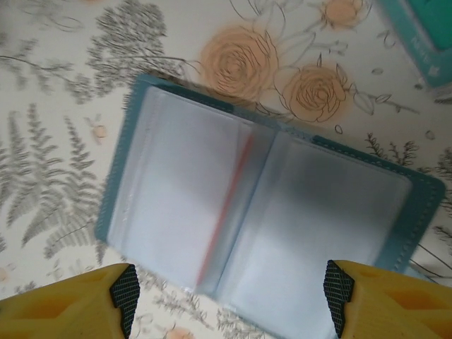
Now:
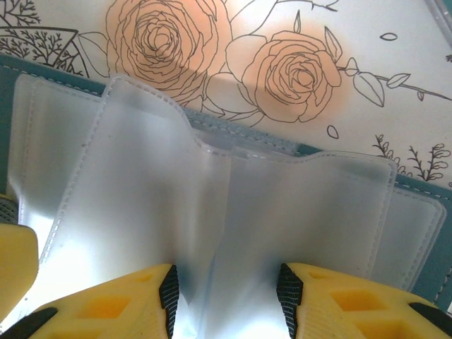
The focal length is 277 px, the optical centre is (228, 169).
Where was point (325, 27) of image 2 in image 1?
[337, 64]
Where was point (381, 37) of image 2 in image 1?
[372, 71]
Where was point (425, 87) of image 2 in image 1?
[401, 104]
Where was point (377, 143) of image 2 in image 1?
[368, 138]
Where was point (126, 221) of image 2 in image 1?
[202, 174]
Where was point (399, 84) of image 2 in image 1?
[383, 101]
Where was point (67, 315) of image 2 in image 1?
on the gripper
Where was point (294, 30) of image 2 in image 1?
[317, 65]
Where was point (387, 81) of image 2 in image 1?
[375, 99]
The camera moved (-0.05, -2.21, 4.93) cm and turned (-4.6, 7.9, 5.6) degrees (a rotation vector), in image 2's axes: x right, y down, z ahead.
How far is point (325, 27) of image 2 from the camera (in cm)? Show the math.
In image 1: (337, 64)
Lens distortion: small
With the camera's turn undone = (337, 64) rotated by (4.6, -7.9, -5.6) degrees = (286, 34)
Shift in x = 286 - 325 = -39 px
Pixels from centre = 286 - 228 = 58 px
Depth = (focal length * move right - pixels from centre * move ahead) / shift = (277 * (-0.05) - 58 * 4.93) / (-39) = (-13.85 - 285.94) / (-39) = -299.79 / (-39) = 7.7 cm
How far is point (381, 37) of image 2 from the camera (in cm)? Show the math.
In image 1: (372, 71)
Lens distortion: small
With the camera's turn undone = (372, 71) rotated by (4.6, -7.9, -5.6) degrees = (320, 40)
Shift in x = 320 - 381 = -61 px
Pixels from centre = 320 - 228 = 92 px
Depth = (focal length * move right - pixels from centre * move ahead) / shift = (277 * (-0.05) - 92 * 4.93) / (-61) = (-13.85 - 453.56) / (-61) = -467.41 / (-61) = 7.7 cm
